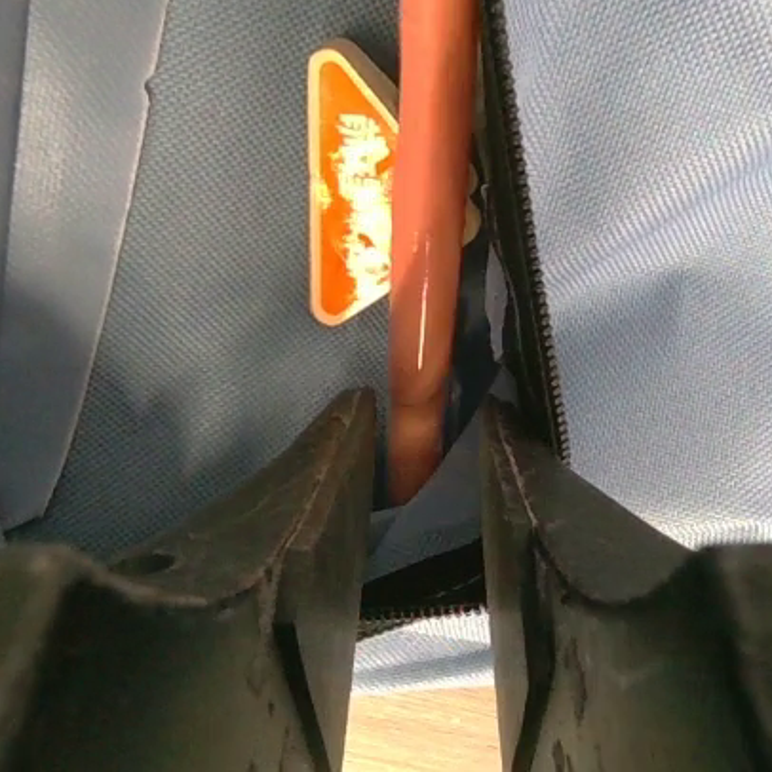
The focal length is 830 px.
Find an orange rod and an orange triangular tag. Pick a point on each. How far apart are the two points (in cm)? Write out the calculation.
Orange rod: pixel (434, 145), depth ≈ 11.6 cm
Orange triangular tag: pixel (350, 210), depth ≈ 13.5 cm
Difference across the image ≈ 1.5 cm
Depth difference = 13.5 - 11.6 = 1.9 cm
Total distance = √(difference across the image² + depth difference²) = √(1.5² + 1.9²) = 2.4 cm
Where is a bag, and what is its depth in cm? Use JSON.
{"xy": [769, 145], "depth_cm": 13.5}
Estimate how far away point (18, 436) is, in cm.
14.2
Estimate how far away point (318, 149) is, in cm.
12.9
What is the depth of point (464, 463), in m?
0.143
